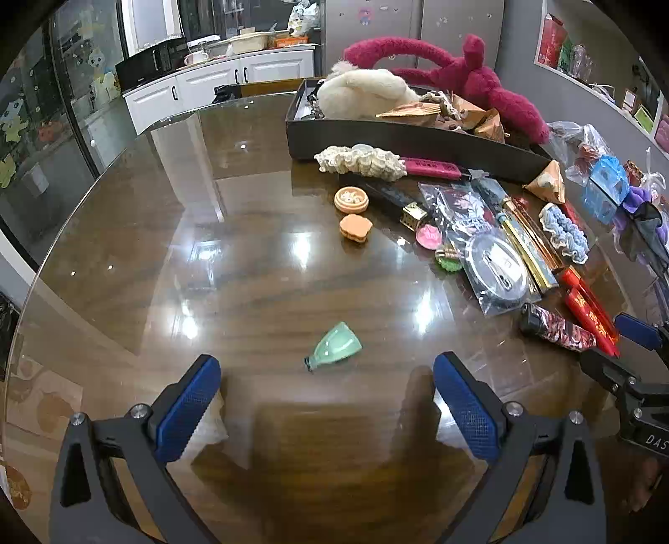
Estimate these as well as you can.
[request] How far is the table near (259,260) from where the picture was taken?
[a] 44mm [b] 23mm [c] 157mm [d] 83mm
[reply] [c]
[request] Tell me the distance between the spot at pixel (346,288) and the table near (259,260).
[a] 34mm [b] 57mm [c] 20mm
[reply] [b]
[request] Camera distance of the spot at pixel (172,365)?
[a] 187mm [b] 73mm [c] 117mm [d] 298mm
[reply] [c]
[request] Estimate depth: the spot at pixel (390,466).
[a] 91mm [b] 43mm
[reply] [a]
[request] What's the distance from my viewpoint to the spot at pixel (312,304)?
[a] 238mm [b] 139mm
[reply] [b]
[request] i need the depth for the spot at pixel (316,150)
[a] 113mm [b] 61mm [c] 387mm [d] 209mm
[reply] [d]
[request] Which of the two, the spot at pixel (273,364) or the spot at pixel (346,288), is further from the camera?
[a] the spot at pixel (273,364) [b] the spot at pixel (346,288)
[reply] [b]
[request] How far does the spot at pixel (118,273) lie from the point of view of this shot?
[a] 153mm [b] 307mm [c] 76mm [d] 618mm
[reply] [a]
